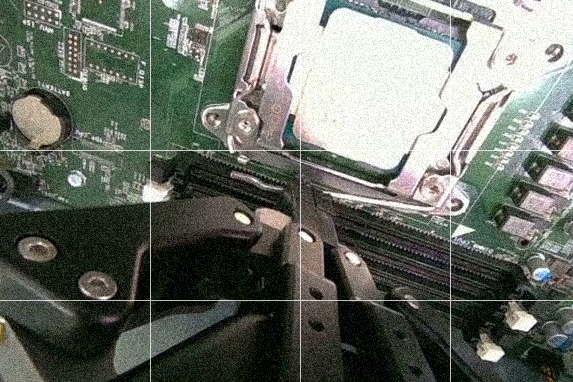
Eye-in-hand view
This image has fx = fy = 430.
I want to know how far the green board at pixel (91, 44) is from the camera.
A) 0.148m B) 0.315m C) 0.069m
A
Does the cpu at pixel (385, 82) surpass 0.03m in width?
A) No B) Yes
B
